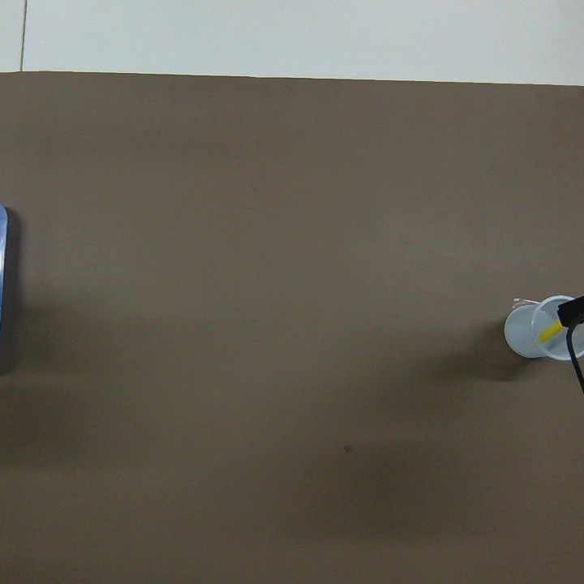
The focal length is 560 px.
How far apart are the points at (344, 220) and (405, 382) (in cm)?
27.4
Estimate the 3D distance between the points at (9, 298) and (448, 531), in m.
0.758
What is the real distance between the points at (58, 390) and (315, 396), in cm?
39.6
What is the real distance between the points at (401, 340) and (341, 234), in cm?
19.5
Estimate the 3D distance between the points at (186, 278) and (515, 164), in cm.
57.6
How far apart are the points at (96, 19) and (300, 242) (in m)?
0.517
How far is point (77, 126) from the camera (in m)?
0.925
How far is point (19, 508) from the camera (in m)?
0.825
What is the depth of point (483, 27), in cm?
95.1
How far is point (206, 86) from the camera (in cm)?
92.7
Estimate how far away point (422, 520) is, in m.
0.838
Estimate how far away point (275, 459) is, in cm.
84.9
